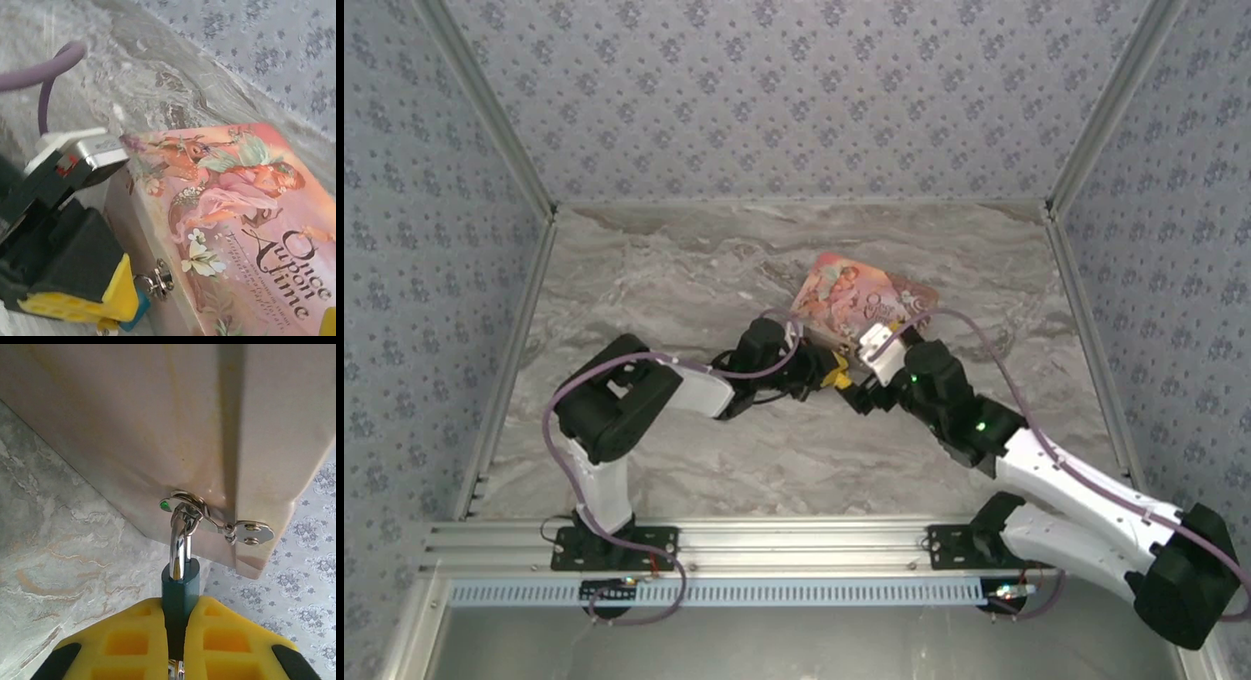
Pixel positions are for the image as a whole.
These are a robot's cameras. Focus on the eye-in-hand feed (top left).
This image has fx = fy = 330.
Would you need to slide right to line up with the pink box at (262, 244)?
yes
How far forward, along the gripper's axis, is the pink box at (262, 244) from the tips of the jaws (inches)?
about 5.5 in
